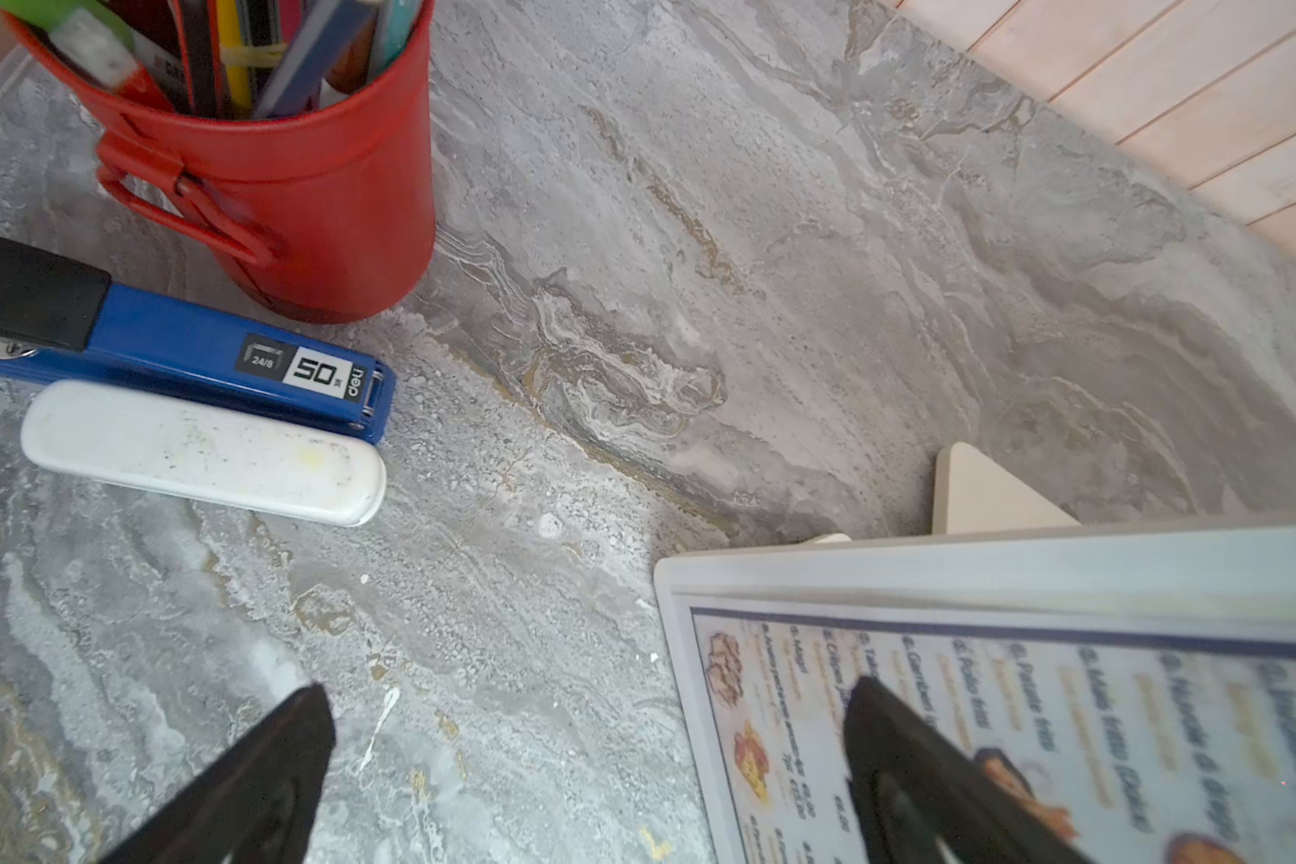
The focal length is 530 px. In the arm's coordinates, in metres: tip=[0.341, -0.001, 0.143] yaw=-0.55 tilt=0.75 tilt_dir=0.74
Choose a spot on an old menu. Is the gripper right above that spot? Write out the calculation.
Old menu: at (1169, 741)
Where the gripper would land: (507, 616)
Error right in the picture ≈ 0.106 m
Error up in the picture ≈ -0.008 m
Picture right, in the arm's axes = (cos(yaw), sin(yaw)) = (cos(-0.55), sin(-0.55)) = (0.853, -0.523)
Picture up, in the arm's axes = (-sin(yaw), cos(yaw)) = (0.523, 0.853)
Move = error right * picture right + error up * picture up = 0.106 * (0.853, -0.523) + (-0.008) * (0.523, 0.853) = (0.086, -0.062) m
Goal = tip + move = (0.341, -0.001) + (0.086, -0.062) = (0.427, -0.063) m
Length of the move = sqrt(0.086^2 + (-0.062)^2) = 0.106 m
Lined up (within 0.02 m)? 0.106 >= 0.02, so no
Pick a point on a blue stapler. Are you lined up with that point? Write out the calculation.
Blue stapler: at (43, 321)
Where the gripper would land: (507, 616)
Error right in the picture ≈ -0.145 m
Error up in the picture ≈ 0.087 m
Picture right, in the arm's axes = (cos(yaw), sin(yaw)) = (cos(-0.55), sin(-0.55)) = (0.853, -0.523)
Picture up, in the arm's axes = (-sin(yaw), cos(yaw)) = (0.523, 0.853)
Move = error right * picture right + error up * picture up = -0.145 * (0.853, -0.523) + 0.087 * (0.523, 0.853) = (-0.078, 0.150) m
Goal = tip + move = (0.341, -0.001) + (-0.078, 0.150) = (0.263, 0.149) m
Length of the move = sqrt((-0.078)^2 + 0.150^2) = 0.169 m
Lined up (within 0.02 m)? 0.169 >= 0.02, so no
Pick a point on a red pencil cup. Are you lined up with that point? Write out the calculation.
Red pencil cup: at (303, 197)
Where the gripper would land: (507, 616)
Error right in the picture ≈ -0.069 m
Error up in the picture ≈ 0.115 m
Picture right, in the arm's axes = (cos(yaw), sin(yaw)) = (cos(-0.55), sin(-0.55)) = (0.853, -0.523)
Picture up, in the arm's axes = (-sin(yaw), cos(yaw)) = (0.523, 0.853)
Move = error right * picture right + error up * picture up = -0.069 * (0.853, -0.523) + 0.115 * (0.523, 0.853) = (0.001, 0.134) m
Goal = tip + move = (0.341, -0.001) + (0.001, 0.134) = (0.342, 0.133) m
Length of the move = sqrt(0.001^2 + 0.134^2) = 0.134 m
Lined up (within 0.02 m)? 0.134 >= 0.02, so no
